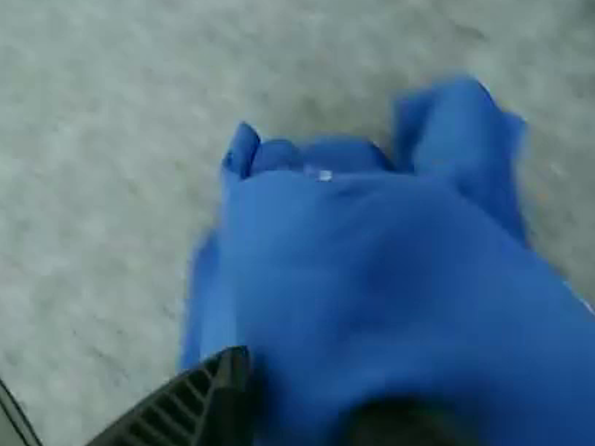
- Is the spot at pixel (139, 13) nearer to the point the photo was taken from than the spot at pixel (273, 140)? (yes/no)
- No
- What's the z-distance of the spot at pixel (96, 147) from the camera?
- Around 342mm
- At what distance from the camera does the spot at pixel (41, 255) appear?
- Around 327mm
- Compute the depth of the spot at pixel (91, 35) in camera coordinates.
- Around 369mm
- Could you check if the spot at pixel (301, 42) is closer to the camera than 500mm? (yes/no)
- Yes
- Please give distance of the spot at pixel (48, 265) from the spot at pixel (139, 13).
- Around 147mm
